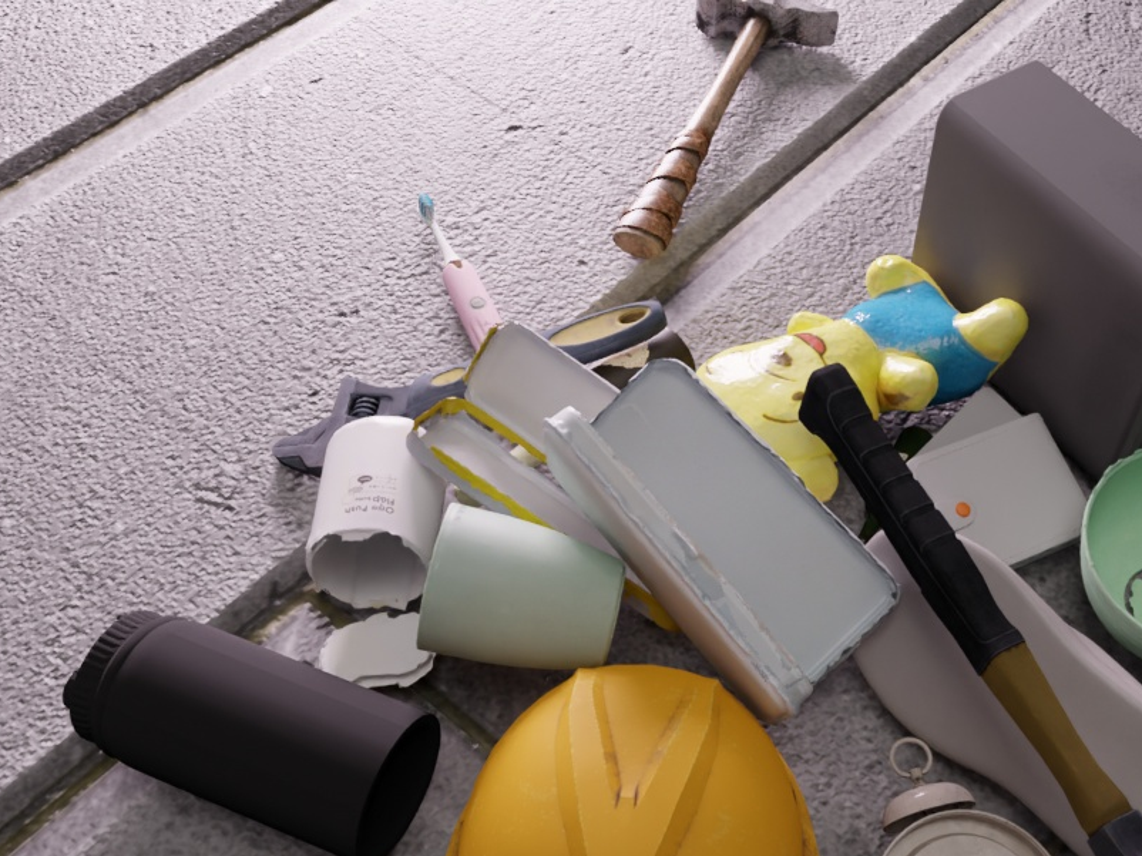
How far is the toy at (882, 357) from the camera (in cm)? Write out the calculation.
Opposite edges: (792, 470), (1019, 302)
True size ≈ 18.6 cm
Size in pixels = √((1019 − 792)² + (470 − 302)²) = 282 px
Focal length ≈ 1310 px
Distance from the camera = focal length × true size / size in pixels = 1310 × 18.6 / 282 = 86.4 cm
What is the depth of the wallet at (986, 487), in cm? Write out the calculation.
Opposite edges: (967, 399), (1075, 540)
True size ≈ 11.3 cm
Size in pixels = √((1075 − 967)² + (540 − 399)²) = 178 px
Distance from the camera = focal length × true size / size in pixels = 1310 × 11.3 / 178 = 83.2 cm
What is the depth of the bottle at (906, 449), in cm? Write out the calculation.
Opposite edges: (923, 427), (860, 534)
True size ≈ 8.2 cm
Size in pixels = √((923 − 860)² + (534 − 427)²) = 124 px
Distance from the camera = focal length × true size / size in pixels = 1310 × 8.2 / 124 = 86.6 cm
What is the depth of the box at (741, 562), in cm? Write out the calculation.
Opposite edges: (557, 412), (808, 694)
True size ≈ 21.3 cm
Size in pixels = √((808 − 557)² + (694 − 412)²) = 378 px
Distance from the camera = focal length × true size / size in pixels = 1310 × 21.3 / 378 = 73.8 cm
